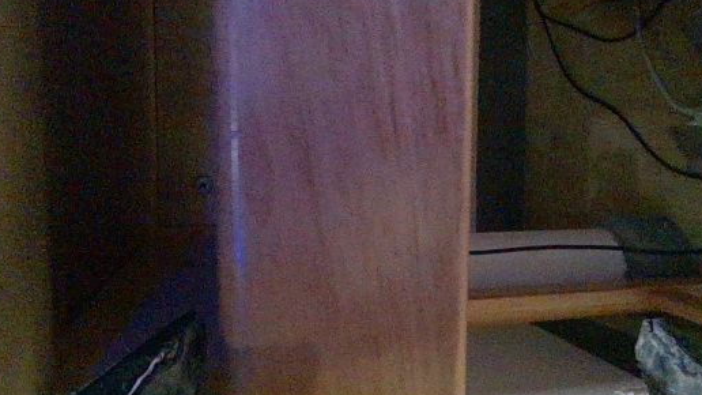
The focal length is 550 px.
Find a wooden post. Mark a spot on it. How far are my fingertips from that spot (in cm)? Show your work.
Where the fingertips would meet: pixel (419, 334), depth ≈ 10.2 cm
Wooden post: pixel (339, 199), depth ≈ 8.7 cm
Ahead = object depth - fingertip depth = 8.7 - 10.2 = -1.5 cm
Right of the fingertips ≈ -1.4 cm
Down from the fingertips ≈ -2.5 cm
Straight-line distance = √(ahead² + right² + down²) = √((-1.5)² + (-1.4)² + (-2.5)²) = 3.2 cm
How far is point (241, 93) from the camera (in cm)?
8.3
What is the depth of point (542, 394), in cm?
62.1
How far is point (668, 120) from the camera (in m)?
0.842
